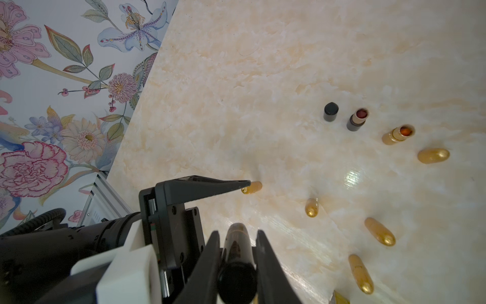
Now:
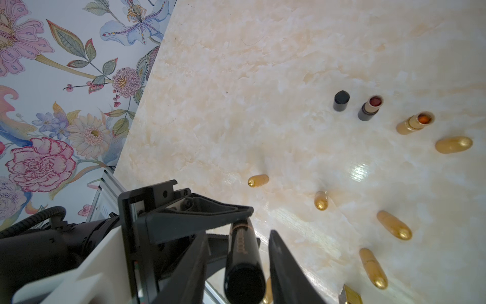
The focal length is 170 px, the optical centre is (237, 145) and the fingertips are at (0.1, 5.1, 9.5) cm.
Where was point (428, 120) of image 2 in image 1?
[409, 132]
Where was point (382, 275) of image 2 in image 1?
[368, 280]
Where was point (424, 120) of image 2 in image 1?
[405, 133]
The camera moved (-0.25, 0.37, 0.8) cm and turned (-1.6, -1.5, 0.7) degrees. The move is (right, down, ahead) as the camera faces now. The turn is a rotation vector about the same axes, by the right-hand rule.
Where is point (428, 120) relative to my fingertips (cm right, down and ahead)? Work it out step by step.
Match in image 1: (409, 132)
Lens distortion: small
With the camera's turn undone = (409, 132) rotated by (1.6, 1.5, -0.7) degrees = (419, 125)
Disparity in x = 419 - 428 = -9 px, too small to triangulate
Depth by eye ≈ 20.0 cm
Right of the camera = (x - centre x) × depth / focal length = (428 - 237) × 20.0 / 170 = 22.5 cm
Down from the camera = (y - centre y) × depth / focal length = (120 - 145) × 20.0 / 170 = -2.9 cm
Offset = (right, down, depth) - fingertips = (22.5, -2.9, 20.0) - (0.1, 5.1, 9.5) = (22.4, -8.0, 10.5) cm
Between the fingers? no
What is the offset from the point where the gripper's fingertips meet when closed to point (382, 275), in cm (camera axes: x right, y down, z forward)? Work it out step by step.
Match in image 1: (368, 280)
Lens distortion: small
With the camera's turn undone = (368, 280) rotated by (1.6, 1.5, -0.7) degrees = (374, 273)
Disparity in x = 374 - 382 = -8 px, too small to triangulate
Depth by eye ≈ 20.1 cm
Right of the camera ≈ 17.2 cm
Down from the camera ≈ 14.3 cm
Offset = (right, down, depth) - fingertips = (17.2, 14.3, 20.1) - (0.1, 5.1, 9.5) = (17.1, 9.2, 10.6) cm
Between the fingers? no
